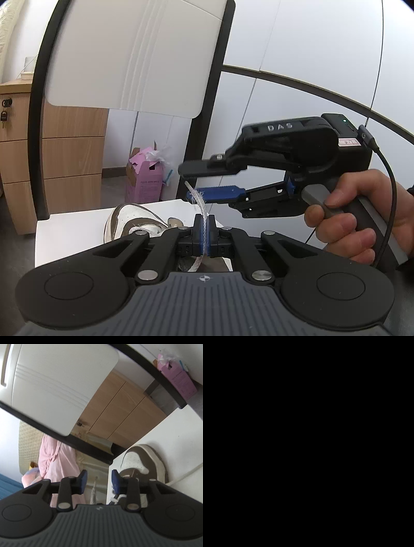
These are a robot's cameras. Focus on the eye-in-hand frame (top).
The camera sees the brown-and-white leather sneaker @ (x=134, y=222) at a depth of 0.223 metres.
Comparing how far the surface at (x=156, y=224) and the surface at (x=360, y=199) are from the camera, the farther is the surface at (x=156, y=224).
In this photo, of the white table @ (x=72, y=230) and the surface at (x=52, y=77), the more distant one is the white table @ (x=72, y=230).
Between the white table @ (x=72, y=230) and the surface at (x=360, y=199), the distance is 0.374 metres.
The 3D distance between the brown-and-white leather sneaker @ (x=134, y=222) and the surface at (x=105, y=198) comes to 0.880 metres.
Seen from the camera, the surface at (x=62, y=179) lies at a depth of 0.542 metres.
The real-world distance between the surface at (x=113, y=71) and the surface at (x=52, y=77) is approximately 0.099 metres.
